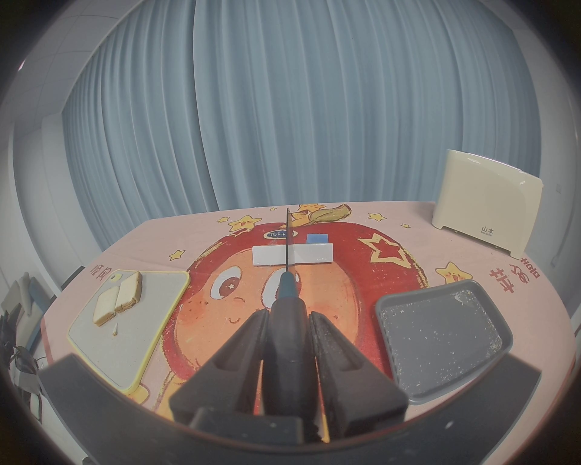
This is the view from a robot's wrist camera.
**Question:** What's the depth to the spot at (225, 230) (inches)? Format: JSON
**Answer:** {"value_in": 14.0}

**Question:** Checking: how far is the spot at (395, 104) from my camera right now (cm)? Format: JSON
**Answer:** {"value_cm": 59.1}

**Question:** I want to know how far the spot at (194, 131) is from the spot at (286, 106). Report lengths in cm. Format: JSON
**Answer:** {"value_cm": 56.8}

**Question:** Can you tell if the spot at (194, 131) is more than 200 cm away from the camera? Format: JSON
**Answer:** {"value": false}

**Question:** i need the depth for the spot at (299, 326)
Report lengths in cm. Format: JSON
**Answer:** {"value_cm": 6.4}

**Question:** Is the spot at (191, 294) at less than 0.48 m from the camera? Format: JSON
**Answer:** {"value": true}

